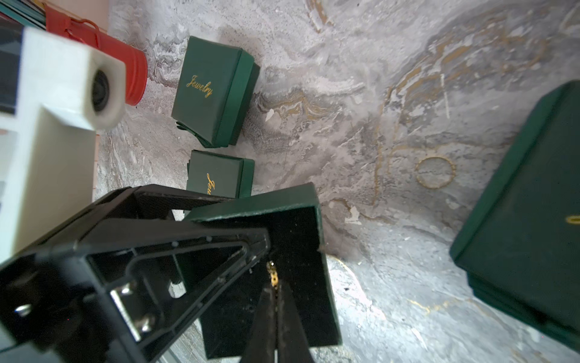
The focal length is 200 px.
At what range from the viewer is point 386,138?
0.148 m

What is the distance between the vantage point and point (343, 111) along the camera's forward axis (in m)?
0.165

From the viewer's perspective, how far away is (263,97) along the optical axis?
0.209 meters

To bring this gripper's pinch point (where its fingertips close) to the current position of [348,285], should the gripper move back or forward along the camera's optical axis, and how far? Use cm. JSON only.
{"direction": "forward", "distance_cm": 6.7}

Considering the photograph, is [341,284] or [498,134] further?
[341,284]

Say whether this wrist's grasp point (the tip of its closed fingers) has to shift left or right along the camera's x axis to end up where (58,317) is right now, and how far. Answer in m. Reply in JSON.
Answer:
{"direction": "left", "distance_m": 0.081}

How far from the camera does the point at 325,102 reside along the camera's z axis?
0.173m

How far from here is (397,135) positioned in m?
0.144

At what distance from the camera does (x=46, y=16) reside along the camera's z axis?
0.248 m

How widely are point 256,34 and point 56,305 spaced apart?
240 mm

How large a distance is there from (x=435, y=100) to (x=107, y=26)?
0.628m

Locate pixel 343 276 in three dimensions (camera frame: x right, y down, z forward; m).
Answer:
(0.053, 0.073, 0.164)

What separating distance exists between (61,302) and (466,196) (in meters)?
0.206

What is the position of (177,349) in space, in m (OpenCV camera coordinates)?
(-0.144, 0.227, 0.290)

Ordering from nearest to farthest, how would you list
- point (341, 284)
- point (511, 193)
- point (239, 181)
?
point (511, 193) < point (341, 284) < point (239, 181)

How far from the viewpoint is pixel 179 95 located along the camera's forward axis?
22.5 centimetres

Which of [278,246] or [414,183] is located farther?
[414,183]

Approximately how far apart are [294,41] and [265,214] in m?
0.163

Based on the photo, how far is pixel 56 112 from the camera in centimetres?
7.9

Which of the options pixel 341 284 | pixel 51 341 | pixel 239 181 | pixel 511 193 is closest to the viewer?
pixel 51 341

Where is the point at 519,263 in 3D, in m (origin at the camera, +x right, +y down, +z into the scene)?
(0.106, 0.035, 0.089)

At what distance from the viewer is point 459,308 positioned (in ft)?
0.412

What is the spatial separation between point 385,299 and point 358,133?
11.7cm

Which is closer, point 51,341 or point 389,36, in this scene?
point 51,341

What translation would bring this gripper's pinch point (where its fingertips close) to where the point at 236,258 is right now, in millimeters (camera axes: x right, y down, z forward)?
(-22, -14, 6)

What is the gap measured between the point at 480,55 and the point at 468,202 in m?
0.082

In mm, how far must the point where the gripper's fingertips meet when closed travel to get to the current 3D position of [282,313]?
22
